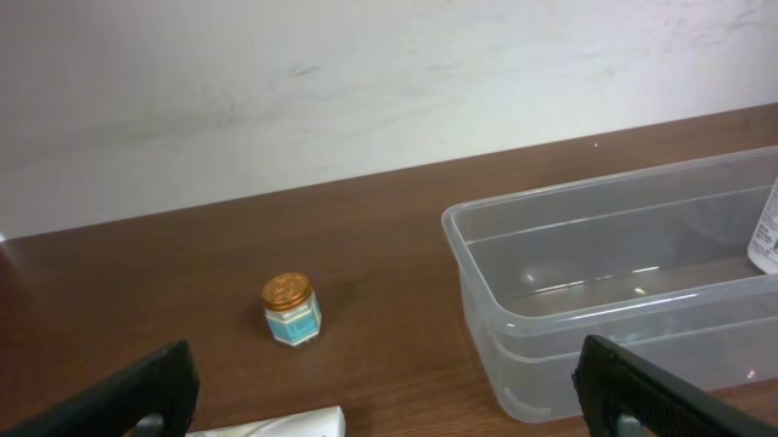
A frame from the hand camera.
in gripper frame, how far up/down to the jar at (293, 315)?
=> down by 13.5 centimetres
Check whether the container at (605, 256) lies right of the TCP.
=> yep
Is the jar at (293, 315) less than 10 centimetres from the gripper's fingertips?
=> nope
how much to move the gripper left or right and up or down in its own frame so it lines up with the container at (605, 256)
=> right by 18.6 centimetres; down by 10.5 centimetres
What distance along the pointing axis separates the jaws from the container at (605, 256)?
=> approx. 21.9 centimetres
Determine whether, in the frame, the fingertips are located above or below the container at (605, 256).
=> below
